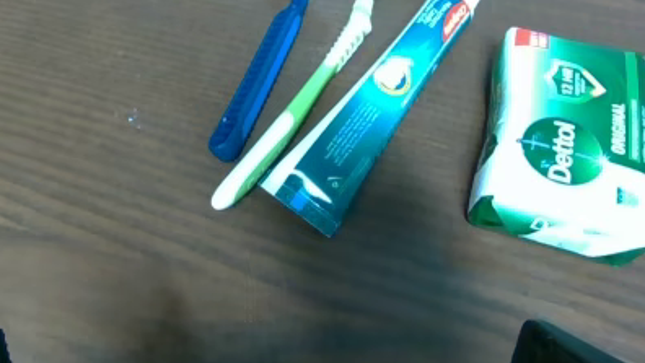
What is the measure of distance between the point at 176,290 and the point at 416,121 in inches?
4.84

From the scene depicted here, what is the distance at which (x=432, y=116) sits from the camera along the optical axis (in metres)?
0.238

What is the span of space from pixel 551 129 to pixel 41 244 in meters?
0.195

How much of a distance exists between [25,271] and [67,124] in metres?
0.066

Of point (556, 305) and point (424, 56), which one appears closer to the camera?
point (556, 305)

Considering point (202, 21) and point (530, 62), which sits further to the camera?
point (202, 21)

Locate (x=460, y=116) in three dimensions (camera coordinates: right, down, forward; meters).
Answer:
(0.058, -0.029, 0.239)

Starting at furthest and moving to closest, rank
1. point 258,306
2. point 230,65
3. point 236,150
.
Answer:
1. point 230,65
2. point 236,150
3. point 258,306

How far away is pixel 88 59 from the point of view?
0.766ft

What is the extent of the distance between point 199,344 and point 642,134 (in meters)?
0.176

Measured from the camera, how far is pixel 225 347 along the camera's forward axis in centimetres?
18.2

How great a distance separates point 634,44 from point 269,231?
0.650ft

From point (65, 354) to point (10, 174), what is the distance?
0.079 m

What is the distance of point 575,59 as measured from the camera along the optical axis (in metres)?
0.222

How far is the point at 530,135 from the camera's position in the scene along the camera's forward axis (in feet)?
0.662

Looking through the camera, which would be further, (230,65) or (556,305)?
(230,65)

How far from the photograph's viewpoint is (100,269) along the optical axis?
7.43 inches

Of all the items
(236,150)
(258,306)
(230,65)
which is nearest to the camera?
(258,306)

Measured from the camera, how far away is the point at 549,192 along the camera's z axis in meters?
0.194

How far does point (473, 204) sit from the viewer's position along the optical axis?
0.204 meters

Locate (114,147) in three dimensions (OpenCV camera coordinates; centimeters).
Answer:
(-8.8, -1.4, 21.3)

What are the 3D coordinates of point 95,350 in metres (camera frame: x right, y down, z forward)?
(-0.079, 0.059, 0.175)

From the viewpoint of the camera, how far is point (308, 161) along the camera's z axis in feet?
0.666
